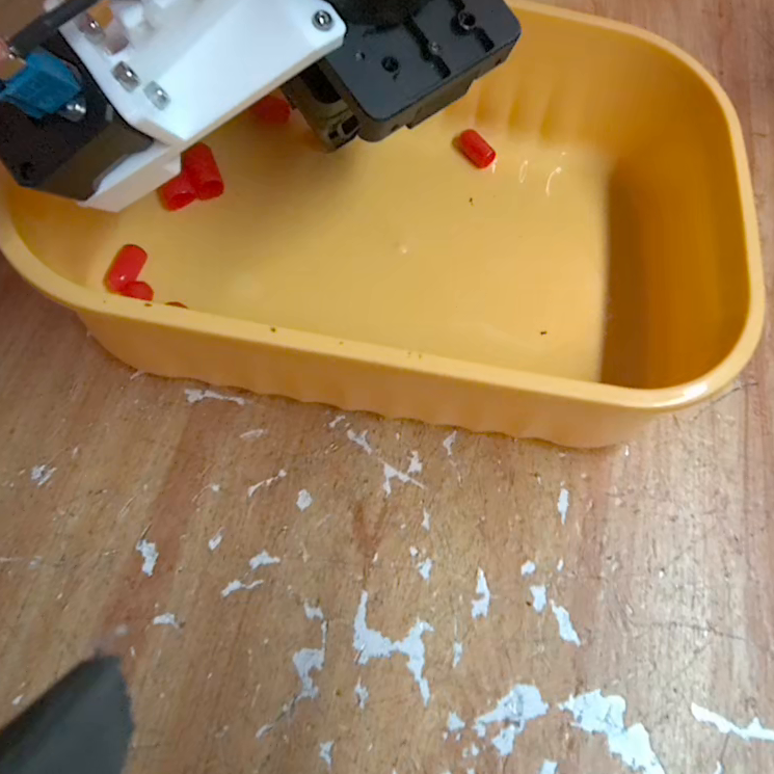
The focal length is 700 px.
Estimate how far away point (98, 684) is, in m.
0.091
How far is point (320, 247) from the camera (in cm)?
28.8
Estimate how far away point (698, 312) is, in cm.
25.9
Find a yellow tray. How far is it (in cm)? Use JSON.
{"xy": [538, 299], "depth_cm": 29.2}
